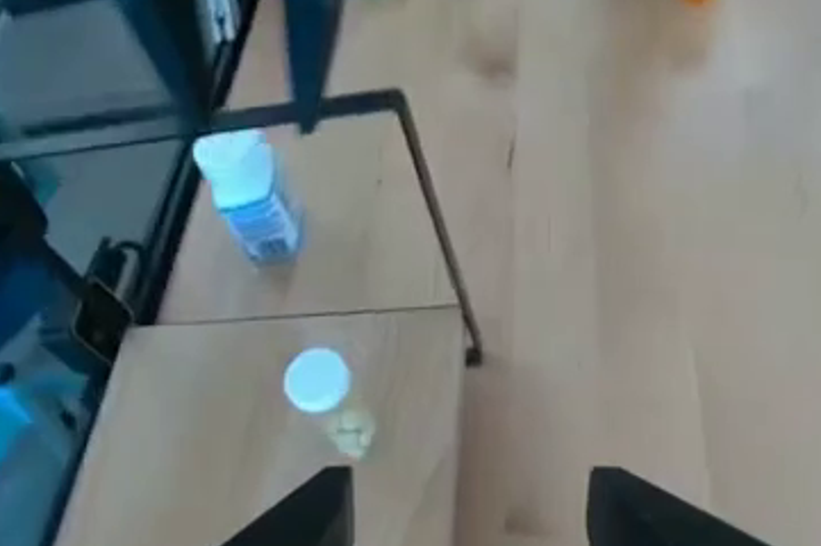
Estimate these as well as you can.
**Question:** To focus on the white cap at column 317, row 374 instead of the white bottle at column 258, row 210, should a photographer set the lens nearer or farther?
**Answer:** nearer

**Question:** Trimming the image upward from its lower edge, which of the white cap at column 317, row 374 or the white bottle at column 258, row 210 is the first to be trimmed off?
**Answer:** the white cap

**Question:** Suppose the white bottle at column 258, row 210 stays put and the gripper edges right from the camera's view. Does the gap between them shrink?
**Answer:** no

**Question:** With equal real widths, which would appear narrower in the image: the white cap at column 317, row 374 or the white bottle at column 258, row 210?
**Answer:** the white bottle

